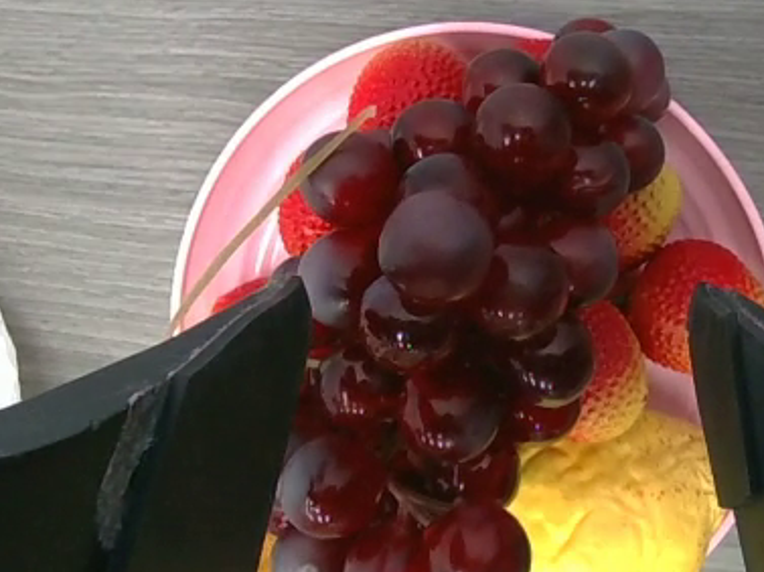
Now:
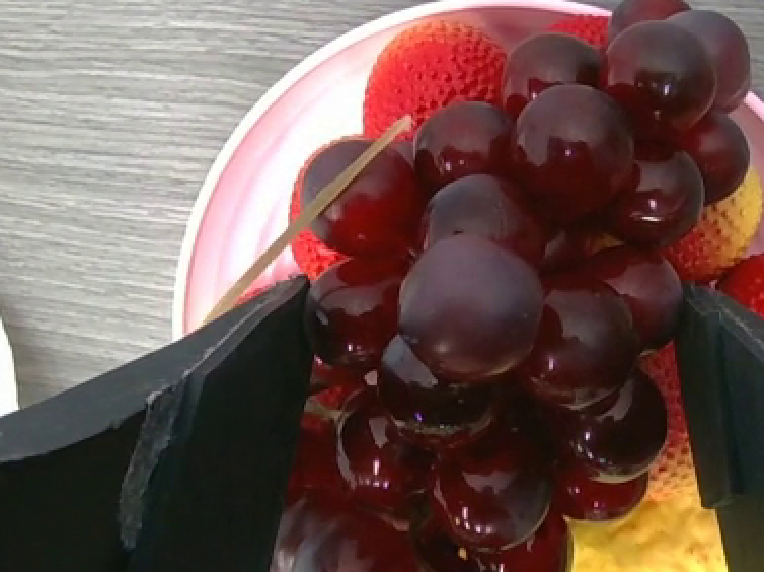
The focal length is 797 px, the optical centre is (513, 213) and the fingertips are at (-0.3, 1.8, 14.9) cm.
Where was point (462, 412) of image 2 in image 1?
[427, 339]
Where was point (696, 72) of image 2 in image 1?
[616, 72]
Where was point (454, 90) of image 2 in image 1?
[422, 94]
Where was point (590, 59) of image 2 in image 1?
[535, 69]
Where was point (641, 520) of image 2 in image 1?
[584, 462]
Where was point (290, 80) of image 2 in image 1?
[278, 97]
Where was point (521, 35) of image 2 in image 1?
[480, 52]
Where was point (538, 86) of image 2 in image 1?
[492, 88]
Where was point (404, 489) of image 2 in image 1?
[377, 416]
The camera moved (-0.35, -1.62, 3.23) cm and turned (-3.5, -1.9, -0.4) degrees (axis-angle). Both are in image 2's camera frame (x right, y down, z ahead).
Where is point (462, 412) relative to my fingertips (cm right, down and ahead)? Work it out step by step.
Match in image 1: (427, 339)
Lens distortion: small
With the camera's turn undone = (427, 339) rotated by (3.5, 1.9, 0.4) degrees = (454, 289)
Parallax in y = 289 - 412 = -123 px
Pixels from centre = 289 - 213 = 76 px
Depth = (focal length * move down - pixels from centre * move ahead) / parallax = (797 * (-1.62) - 76 * 3.23) / (-123) = (-1291.14 - 245.48) / (-123) = -1536.62 / (-123) = 12.5 cm
Right of the camera = (x - centre x) * depth / focal length = (462 - 513) * 12.5 / 797 = -0.8 cm
Down from the camera = (y - centre y) * depth / focal length = (412 - 213) * 12.5 / 797 = 3.1 cm
Offset = (right, down, depth) - fingertips = (-0.8, 3.1, 12.5) - (-0.3, 1.8, 14.9) = (-0.5, 1.3, -2.4) cm
Between the fingers? maybe
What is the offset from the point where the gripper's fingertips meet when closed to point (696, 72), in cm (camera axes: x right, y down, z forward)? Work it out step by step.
Match in image 1: (616, 72)
Lens distortion: small
With the camera's turn undone = (616, 72) rotated by (3.5, 1.9, 0.4) degrees = (646, 21)
Parallax in y = 21 - 72 = -51 px
Pixels from centre = 21 - 213 = -192 px
Depth = (focal length * move down - pixels from centre * move ahead) / parallax = (797 * (-1.62) - (-192) * 3.23) / (-51) = (-1291.14 - (-620.16)) / (-51) = -670.98 / (-51) = 13.2 cm
Right of the camera = (x - centre x) * depth / focal length = (696 - 513) * 13.2 / 797 = 3.0 cm
Down from the camera = (y - centre y) * depth / focal length = (72 - 213) * 13.2 / 797 = -2.3 cm
Offset = (right, down, depth) - fingertips = (3.0, -2.3, 13.2) - (-0.3, 1.8, 14.9) = (3.3, -4.1, -1.7) cm
Between the fingers? no
